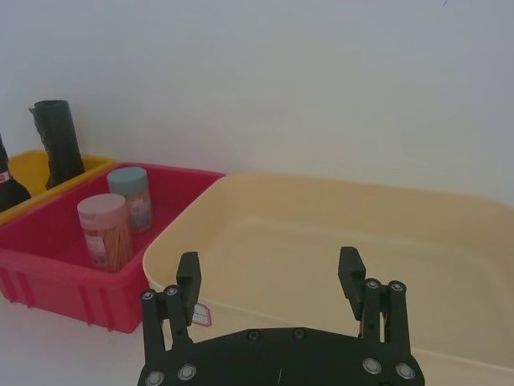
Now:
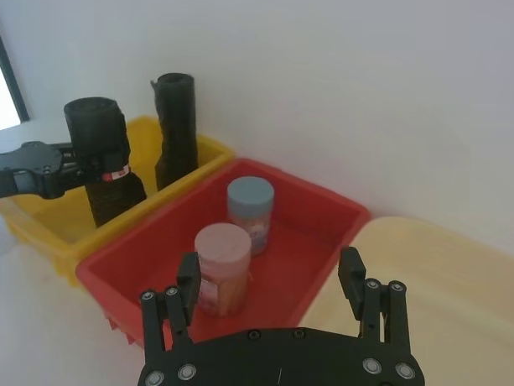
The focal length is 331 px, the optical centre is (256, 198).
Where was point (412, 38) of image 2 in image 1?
[213, 43]
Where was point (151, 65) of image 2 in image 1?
[30, 103]
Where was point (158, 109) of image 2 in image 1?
[38, 129]
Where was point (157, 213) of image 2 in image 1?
[45, 202]
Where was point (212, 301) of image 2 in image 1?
[102, 257]
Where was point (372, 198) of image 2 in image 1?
[227, 167]
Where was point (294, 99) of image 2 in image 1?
[152, 104]
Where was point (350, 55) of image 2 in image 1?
[180, 63]
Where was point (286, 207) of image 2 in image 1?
[165, 193]
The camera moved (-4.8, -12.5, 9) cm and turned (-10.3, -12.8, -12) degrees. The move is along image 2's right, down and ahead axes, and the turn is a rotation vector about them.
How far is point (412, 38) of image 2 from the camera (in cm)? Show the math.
Match in image 1: (213, 43)
Lens distortion: small
Without the rotation = (213, 43) rotated by (10.3, 12.8, 12) degrees = (330, -37)
Parallax in x = 330 - 412 = -82 px
Pixels from centre = 330 - 256 = 74 px
Depth = (focal length * move right - pixels from centre * move ahead) / parallax = (331 * (-4.8) - 74 * 9) / (-82) = (-1588.8 - 666) / (-82) = -2254.8 / (-82) = 27.5 cm
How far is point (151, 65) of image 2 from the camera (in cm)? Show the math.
Match in image 1: (30, 103)
Lens distortion: small
Without the rotation = (30, 103) rotated by (10.3, 12.8, 12) degrees = (141, 12)
Parallax in y = 12 - 65 = -53 px
Pixels from centre = 12 - 198 = -186 px
Depth = (focal length * move down - pixels from centre * move ahead) / parallax = (331 * (-12.5) - (-186) * 9) / (-53) = (-4137.5 - (-1674)) / (-53) = -2463.5 / (-53) = 46.5 cm
